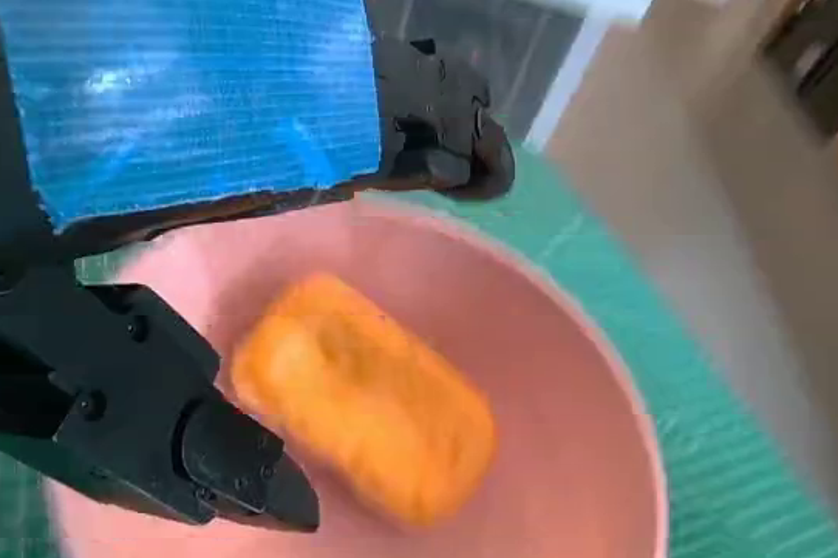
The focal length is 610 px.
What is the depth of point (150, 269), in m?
0.21
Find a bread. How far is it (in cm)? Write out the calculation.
Position in the image: (362, 398)
Edge pixels: (259, 319), (478, 487)
Apparent size = √((478 - 259)² + (487 - 319)²) = 276 px
Real size ≈ 11.5 cm
Depth = focal length · real size / apparent size = 610 · 11.5 / 276 = 25.4 cm
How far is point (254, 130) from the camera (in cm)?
6.7
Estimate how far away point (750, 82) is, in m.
3.03
